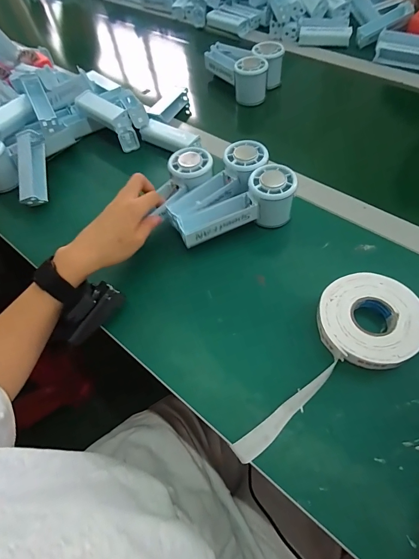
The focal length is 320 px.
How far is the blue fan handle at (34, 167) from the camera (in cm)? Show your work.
Edges: (29, 129), (34, 206)
Physical size ≈ 11.2 cm
Apparent size = √((34 - 29)² + (206 - 129)²) = 77 px
Distance = focal length × physical size / apparent size = 320 × 11.2 / 77 = 46.5 cm
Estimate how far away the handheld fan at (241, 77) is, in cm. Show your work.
Edges: (205, 52), (263, 101)
Physical size ≈ 14.0 cm
Apparent size = √((263 - 205)² + (101 - 52)²) = 76 px
Distance = focal length × physical size / apparent size = 320 × 14.0 / 76 = 58.9 cm
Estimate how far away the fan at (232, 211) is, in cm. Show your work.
Edges: (174, 225), (297, 178)
Physical size ≈ 16.3 cm
Apparent size = √((297 - 174)² + (225 - 178)²) = 132 px
Distance = focal length × physical size / apparent size = 320 × 16.3 / 132 = 39.5 cm
